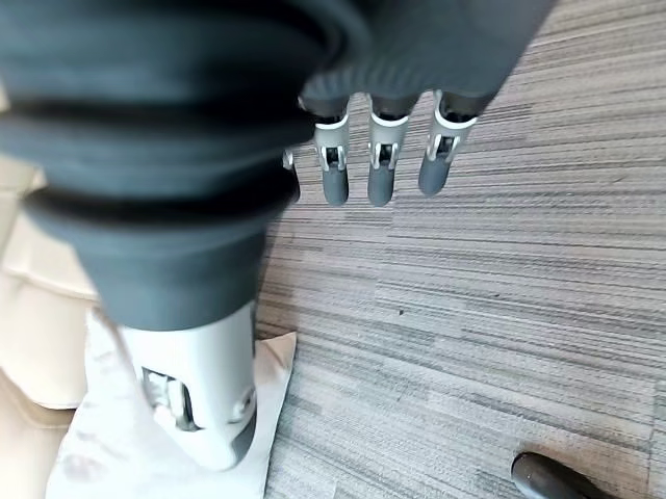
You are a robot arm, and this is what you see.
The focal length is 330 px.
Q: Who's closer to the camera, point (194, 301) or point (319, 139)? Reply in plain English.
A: Looks like point (194, 301).
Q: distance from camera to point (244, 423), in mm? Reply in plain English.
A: Roughly 97 millimeters.
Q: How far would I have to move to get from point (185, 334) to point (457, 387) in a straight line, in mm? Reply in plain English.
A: They're about 640 millimeters apart.
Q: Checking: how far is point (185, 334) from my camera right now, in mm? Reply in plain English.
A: Roughly 67 millimeters from the viewpoint.
